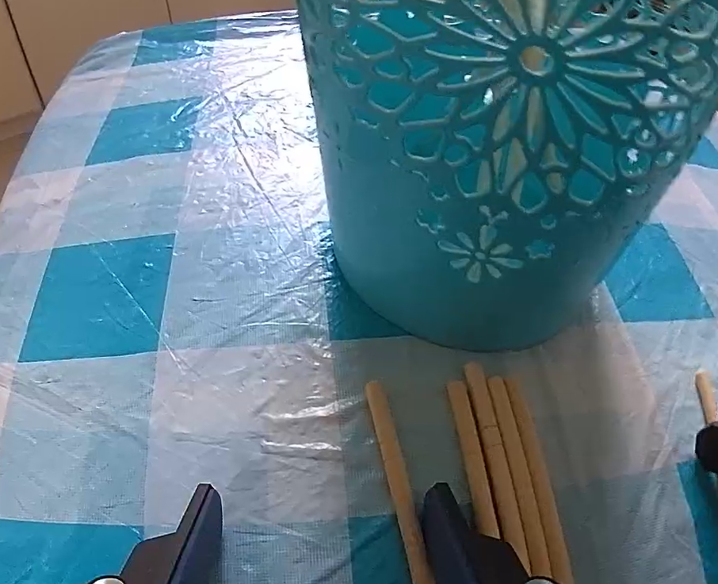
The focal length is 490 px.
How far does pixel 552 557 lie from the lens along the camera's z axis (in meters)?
0.109

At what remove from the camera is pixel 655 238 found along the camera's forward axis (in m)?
0.199

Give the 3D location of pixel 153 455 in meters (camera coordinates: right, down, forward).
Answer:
(-0.059, 0.045, 0.124)

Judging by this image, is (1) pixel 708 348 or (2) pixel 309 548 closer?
(2) pixel 309 548

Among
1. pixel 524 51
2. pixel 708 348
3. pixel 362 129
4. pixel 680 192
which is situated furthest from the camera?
pixel 680 192

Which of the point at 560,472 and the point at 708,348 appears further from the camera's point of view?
the point at 708,348

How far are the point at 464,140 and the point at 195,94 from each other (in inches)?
8.12

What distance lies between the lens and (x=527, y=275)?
12.2 centimetres

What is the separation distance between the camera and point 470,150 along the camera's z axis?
9.6 centimetres

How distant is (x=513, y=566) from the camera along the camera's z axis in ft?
0.259

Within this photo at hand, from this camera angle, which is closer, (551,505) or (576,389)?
(551,505)

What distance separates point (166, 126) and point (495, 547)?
0.235 m

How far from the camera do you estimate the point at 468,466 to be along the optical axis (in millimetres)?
125

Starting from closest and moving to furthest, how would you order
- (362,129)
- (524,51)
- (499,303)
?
(524,51)
(362,129)
(499,303)

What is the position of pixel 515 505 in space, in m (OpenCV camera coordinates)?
(0.043, 0.056, 0.118)

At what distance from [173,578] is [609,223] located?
120 millimetres

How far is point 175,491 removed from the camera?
118 mm

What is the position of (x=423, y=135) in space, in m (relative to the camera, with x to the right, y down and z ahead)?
(0.014, -0.033, 0.099)

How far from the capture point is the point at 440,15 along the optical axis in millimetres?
76

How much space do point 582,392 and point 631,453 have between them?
0.086 feet

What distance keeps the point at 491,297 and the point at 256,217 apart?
9.9 centimetres

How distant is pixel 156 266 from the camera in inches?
6.67

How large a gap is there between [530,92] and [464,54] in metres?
0.013
